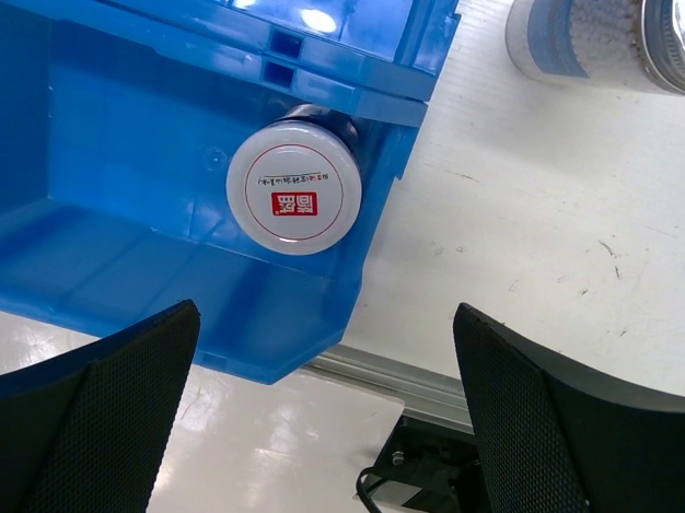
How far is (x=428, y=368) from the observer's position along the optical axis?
1.139 ft

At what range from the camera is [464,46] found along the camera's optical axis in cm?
25.2

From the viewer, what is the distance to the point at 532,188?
284mm

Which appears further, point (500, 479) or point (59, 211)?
point (59, 211)

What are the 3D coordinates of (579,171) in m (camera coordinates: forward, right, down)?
(0.277, 0.154, -0.055)

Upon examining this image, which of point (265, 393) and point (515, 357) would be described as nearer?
point (515, 357)

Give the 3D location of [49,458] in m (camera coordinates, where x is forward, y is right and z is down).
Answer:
(0.074, -0.052, 0.036)

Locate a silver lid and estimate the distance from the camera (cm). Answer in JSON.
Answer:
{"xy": [674, 39], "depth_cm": 12.0}

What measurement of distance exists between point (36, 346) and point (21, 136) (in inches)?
7.38

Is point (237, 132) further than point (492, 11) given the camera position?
Yes

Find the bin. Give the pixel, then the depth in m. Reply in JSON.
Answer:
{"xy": [125, 214], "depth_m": 0.303}

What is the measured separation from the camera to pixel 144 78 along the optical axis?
0.265 m

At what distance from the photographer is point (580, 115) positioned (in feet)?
0.864

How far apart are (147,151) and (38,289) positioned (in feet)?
0.363

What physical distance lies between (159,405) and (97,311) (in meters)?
0.127

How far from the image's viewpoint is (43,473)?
73mm

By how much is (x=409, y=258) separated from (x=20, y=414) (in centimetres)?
26.2

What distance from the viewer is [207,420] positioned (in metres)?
0.376

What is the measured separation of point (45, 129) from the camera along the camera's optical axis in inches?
10.87
